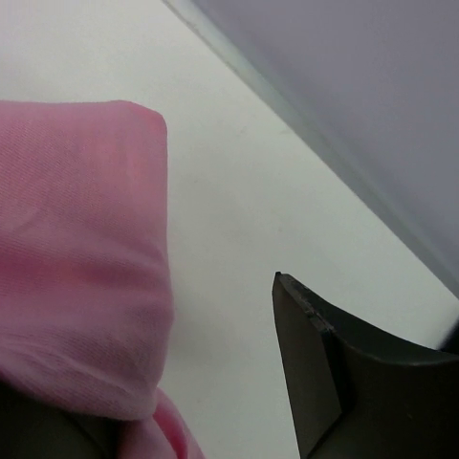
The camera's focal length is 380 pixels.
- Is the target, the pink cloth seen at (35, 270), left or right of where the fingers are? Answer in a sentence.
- With respect to the fingers, the pink cloth seen at (35, 270) is located on the left.
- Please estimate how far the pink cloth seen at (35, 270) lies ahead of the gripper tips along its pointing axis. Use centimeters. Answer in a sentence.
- The forward offset of the pink cloth seen at (35, 270) from the gripper's fingertips along the approach axis is 5.2 cm.
